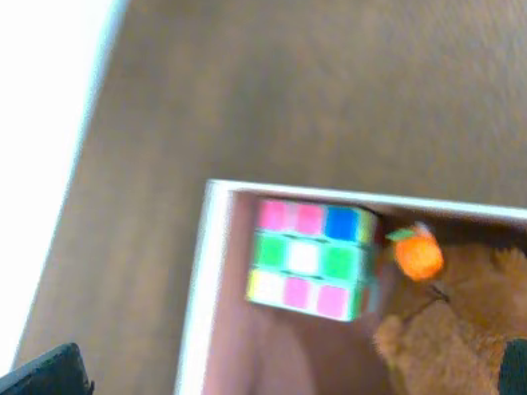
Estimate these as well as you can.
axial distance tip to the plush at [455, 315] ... 62 millimeters
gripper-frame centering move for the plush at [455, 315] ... 61 millimeters to the right / 37 millimeters down
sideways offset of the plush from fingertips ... 61 millimeters to the right
